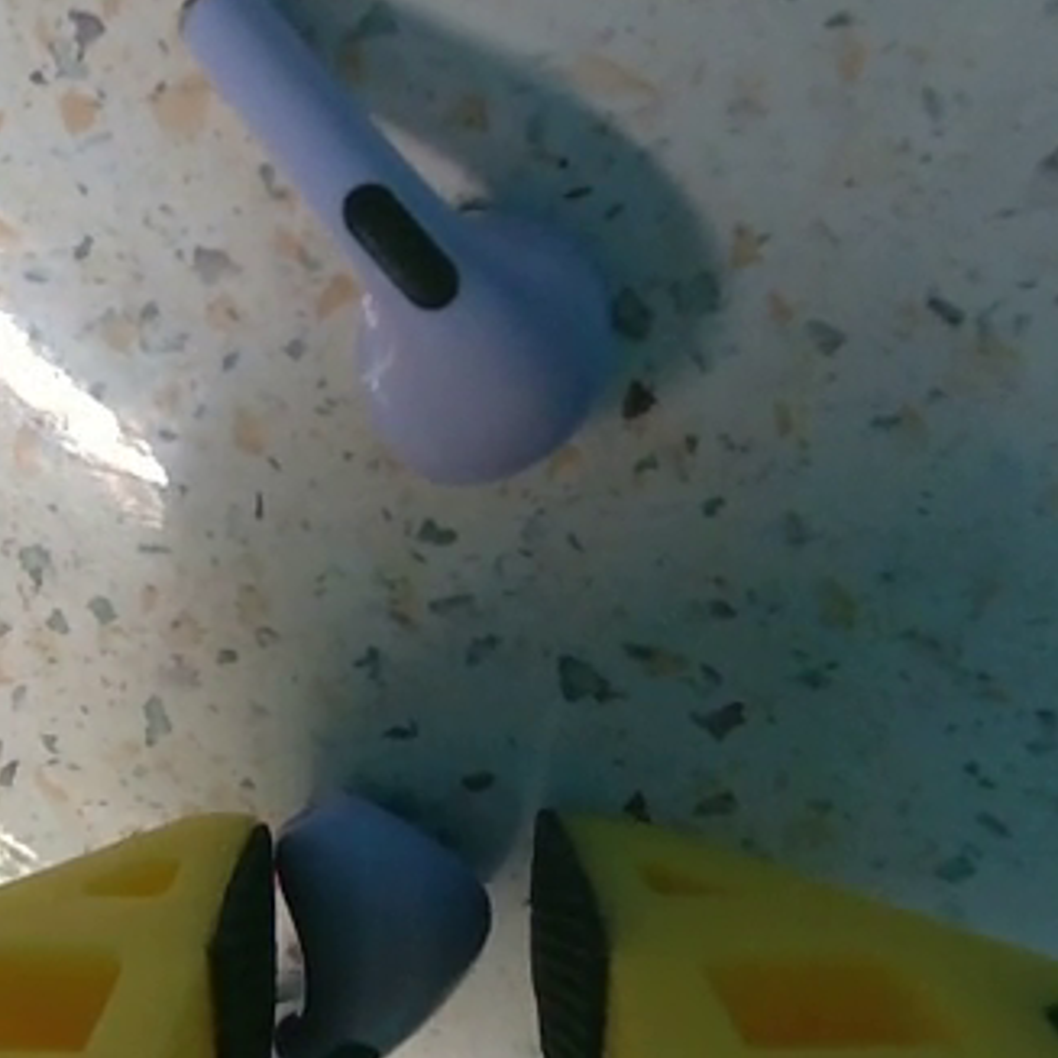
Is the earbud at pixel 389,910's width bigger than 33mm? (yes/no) No
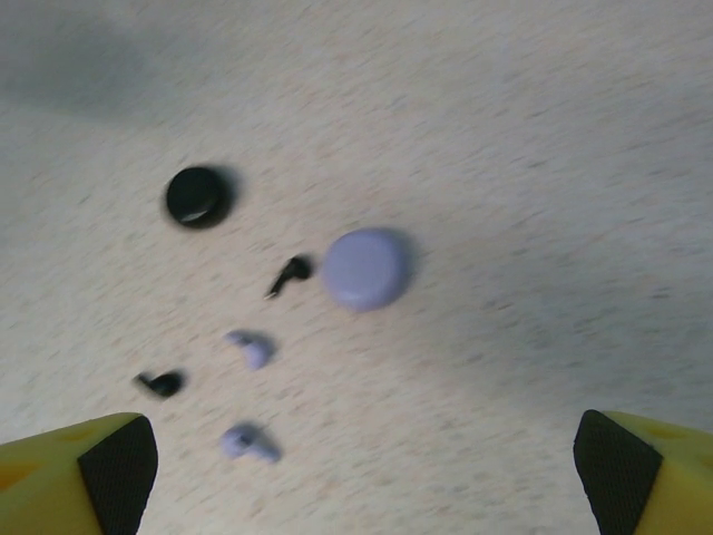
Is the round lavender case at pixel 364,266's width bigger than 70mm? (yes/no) No
